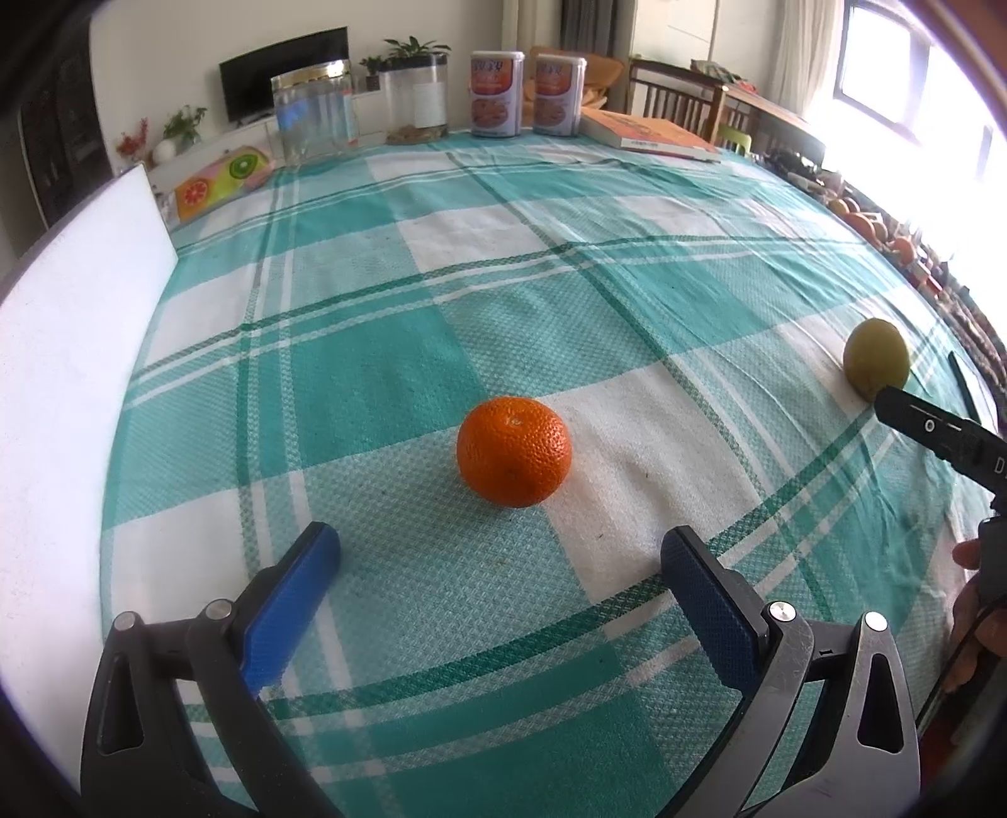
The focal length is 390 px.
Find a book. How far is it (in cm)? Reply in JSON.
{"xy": [648, 133], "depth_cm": 39.7}
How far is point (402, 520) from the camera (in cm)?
11.6
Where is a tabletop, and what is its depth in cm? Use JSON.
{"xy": [440, 265], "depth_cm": 19.9}
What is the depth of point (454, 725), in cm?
8.0
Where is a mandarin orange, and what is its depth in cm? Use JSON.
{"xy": [513, 450], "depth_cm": 10.2}
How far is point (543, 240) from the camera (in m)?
0.22
